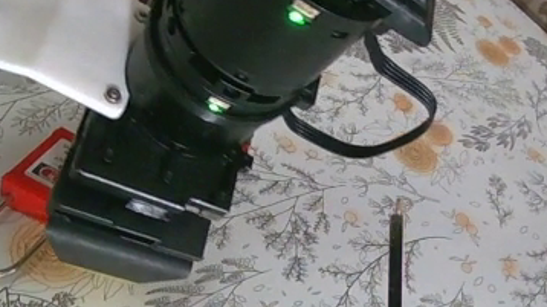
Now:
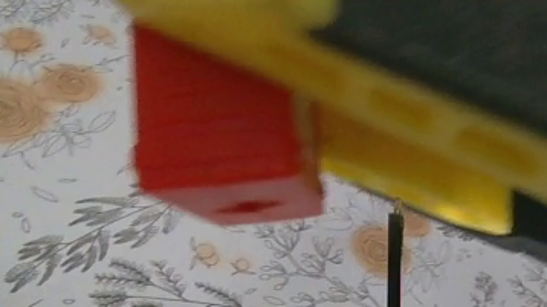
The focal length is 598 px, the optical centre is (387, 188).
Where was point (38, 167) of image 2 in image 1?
hidden
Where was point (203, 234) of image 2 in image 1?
[283, 131]
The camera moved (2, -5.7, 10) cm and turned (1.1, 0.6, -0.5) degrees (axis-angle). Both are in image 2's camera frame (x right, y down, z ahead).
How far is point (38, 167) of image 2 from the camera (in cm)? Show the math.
Match in image 1: hidden, so can't triangulate
Depth by eye ≈ 29.4 cm
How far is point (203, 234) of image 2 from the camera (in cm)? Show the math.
Match in image 1: (283, 131)
Lens distortion: small
Without the rotation = (283, 131) rotated by (-1.1, -0.6, 0.5) degrees = (277, 142)
Shift in y = 142 - 234 = -92 px
Pixels from centre = 142 - 188 = -46 px
Depth = (focal length * move down - pixels from centre * move ahead) / shift = (598 * (-5.7) - (-46) * 10) / (-92) = (-3408.6 - (-460)) / (-92) = -2948.6 / (-92) = 32.0 cm
